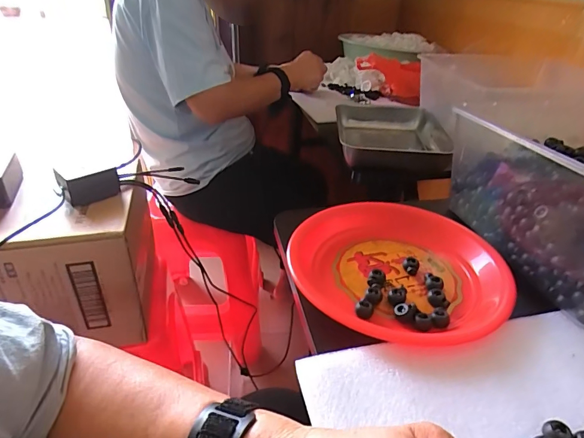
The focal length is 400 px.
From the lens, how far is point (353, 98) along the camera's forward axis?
3.383ft

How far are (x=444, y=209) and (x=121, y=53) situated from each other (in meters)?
0.730

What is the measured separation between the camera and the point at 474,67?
3.064 ft

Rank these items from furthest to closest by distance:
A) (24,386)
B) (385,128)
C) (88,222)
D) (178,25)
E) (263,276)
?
(263,276), (385,128), (178,25), (88,222), (24,386)

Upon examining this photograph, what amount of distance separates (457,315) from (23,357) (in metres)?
0.362

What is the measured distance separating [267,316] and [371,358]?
42.00 inches

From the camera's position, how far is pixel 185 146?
0.866 metres

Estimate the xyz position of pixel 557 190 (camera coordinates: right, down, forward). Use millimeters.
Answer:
(280, -30, 419)

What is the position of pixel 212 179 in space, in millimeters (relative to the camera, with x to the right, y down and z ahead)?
(-181, -89, 908)

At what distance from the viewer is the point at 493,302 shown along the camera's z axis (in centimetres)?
37.5

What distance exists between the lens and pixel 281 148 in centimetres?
130.9

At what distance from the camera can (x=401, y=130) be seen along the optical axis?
85.7cm

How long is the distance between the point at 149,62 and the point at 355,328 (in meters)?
0.688

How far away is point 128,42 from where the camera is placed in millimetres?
813

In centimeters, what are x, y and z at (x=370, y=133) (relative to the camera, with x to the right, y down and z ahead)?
(17.0, -18.6, 86.2)

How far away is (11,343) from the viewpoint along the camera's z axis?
10.08 inches

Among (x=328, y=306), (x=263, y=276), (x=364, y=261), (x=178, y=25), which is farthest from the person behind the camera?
(x=263, y=276)

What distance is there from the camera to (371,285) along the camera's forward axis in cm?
40.9

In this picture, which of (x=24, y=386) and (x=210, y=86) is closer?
(x=24, y=386)

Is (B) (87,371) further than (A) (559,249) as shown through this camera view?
No

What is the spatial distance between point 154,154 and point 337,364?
720mm

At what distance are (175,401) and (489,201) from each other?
1.342ft
